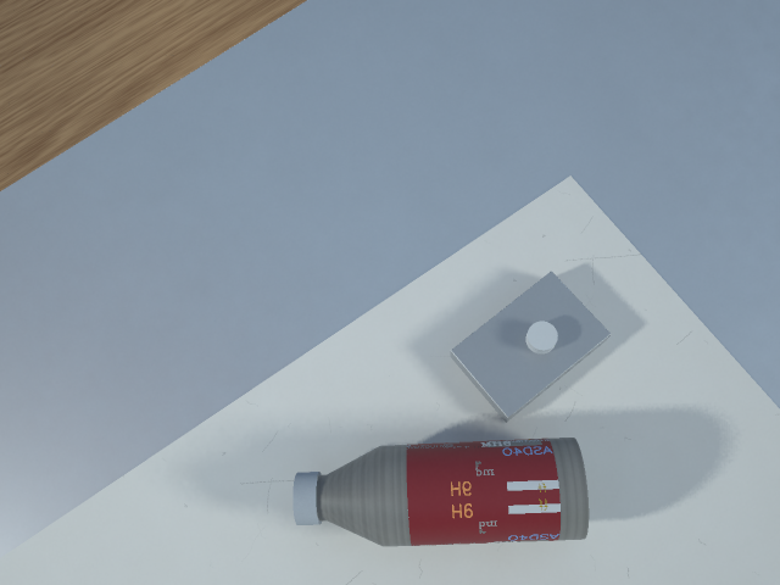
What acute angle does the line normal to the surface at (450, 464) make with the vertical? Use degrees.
28 degrees
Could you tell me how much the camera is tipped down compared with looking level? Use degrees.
70 degrees
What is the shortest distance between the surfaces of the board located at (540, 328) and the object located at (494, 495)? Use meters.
0.017 m
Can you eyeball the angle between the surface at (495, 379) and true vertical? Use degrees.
90 degrees
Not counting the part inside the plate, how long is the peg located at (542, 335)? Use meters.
0.010 m
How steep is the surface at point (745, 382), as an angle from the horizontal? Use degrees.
1 degree
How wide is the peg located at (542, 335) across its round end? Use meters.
0.019 m
